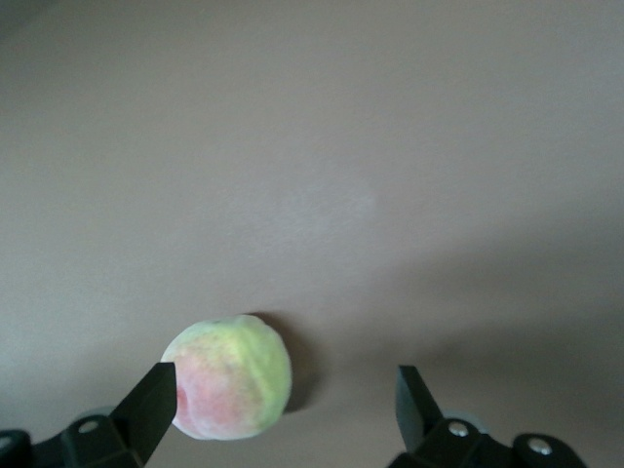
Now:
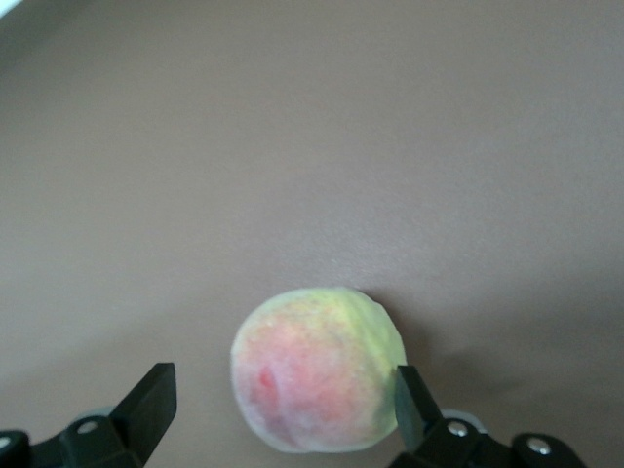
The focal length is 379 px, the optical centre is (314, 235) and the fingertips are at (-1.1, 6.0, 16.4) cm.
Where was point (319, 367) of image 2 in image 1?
[214, 388]
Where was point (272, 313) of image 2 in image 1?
[185, 345]
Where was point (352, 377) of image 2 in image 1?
[237, 395]
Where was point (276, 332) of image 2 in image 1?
[186, 361]
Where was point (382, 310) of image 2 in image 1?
[272, 335]
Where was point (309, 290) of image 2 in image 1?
[215, 325]
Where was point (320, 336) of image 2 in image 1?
[216, 366]
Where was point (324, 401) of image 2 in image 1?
[217, 411]
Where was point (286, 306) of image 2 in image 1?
[195, 340]
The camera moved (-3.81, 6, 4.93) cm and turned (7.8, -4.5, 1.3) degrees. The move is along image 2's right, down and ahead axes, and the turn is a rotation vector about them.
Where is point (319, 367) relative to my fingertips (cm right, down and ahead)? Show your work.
Same point in image 1: (214, 388)
Lens distortion: small
Corrected for the turn = (214, 388) rotated by (-7.8, 4.5, -1.3) degrees = (244, 451)
Parallax in y = 451 − 367 = 84 px
Pixels from centre = 451 − 235 = 216 px
Depth = (focal length × move down − pixels from centre × move ahead) / parallax = (379 × 6 − 216 × 4.93) / 84 = (2274 − 1064.88) / 84 = 1209.12 / 84 = 14.4 cm
Right of the camera = (x − centre x) × depth / focal length = (319 − 314) × 14.4 / 379 = 0.2 cm
Down from the camera = (y − centre y) × depth / focal length = (367 − 235) × 14.4 / 379 = 5.0 cm
From the fingertips = (right, down, depth) − fingertips = (0.2, 5.0, 14.4) − (-1.1, 6.0, 16.4) = (1.3, -1.0, -2.0) cm
Between the fingers? maybe
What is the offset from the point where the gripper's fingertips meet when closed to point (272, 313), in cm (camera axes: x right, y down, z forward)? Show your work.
Same point in image 1: (185, 345)
Lens distortion: small
Corrected for the turn = (185, 345) rotated by (-7.8, 4.5, -1.3) degrees = (215, 403)
Parallax in y = 403 − 313 = 90 px
Pixels from centre = 403 − 235 = 168 px
Depth = (focal length × move down − pixels from centre × move ahead) / parallax = (379 × 6 − 168 × 4.93) / 90 = (2274 − 828.24) / 90 = 1445.76 / 90 = 16.1 cm
Right of the camera = (x − centre x) × depth / focal length = (272 − 314) × 16.1 / 379 = -1.8 cm
Down from the camera = (y − centre y) × depth / focal length = (313 − 235) × 16.1 / 379 = 3.3 cm
From the fingertips = (right, down, depth) − fingertips = (-1.8, 3.3, 16.1) − (-1.1, 6.0, 16.4) = (-0.7, -2.7, -0.3) cm
Between the fingers? no
